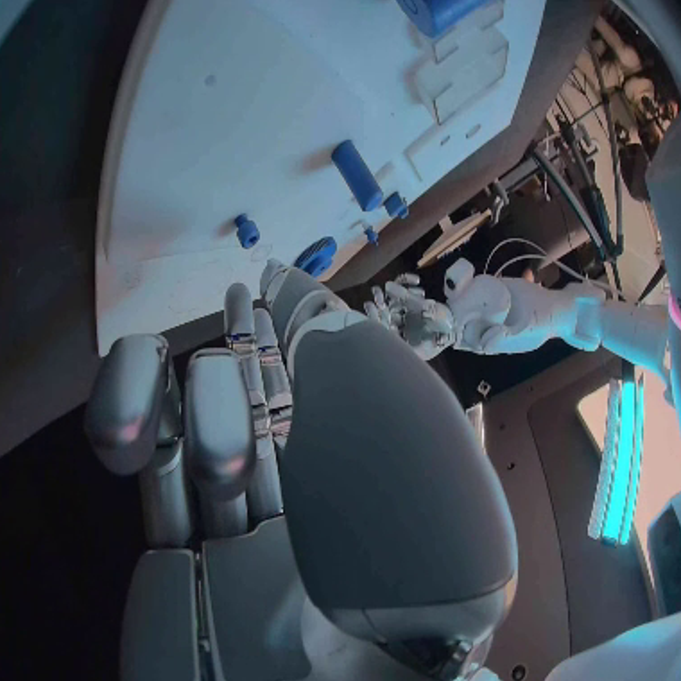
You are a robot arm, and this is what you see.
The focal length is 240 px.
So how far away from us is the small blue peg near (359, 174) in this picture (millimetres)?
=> About 136 millimetres
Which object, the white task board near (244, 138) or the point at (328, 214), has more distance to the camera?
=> The point at (328, 214)
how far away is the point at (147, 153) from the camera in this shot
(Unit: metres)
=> About 0.068 metres
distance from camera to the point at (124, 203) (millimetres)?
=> About 76 millimetres
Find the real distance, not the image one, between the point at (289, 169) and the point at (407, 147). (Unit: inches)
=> About 5.2 inches
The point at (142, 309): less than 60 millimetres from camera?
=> No
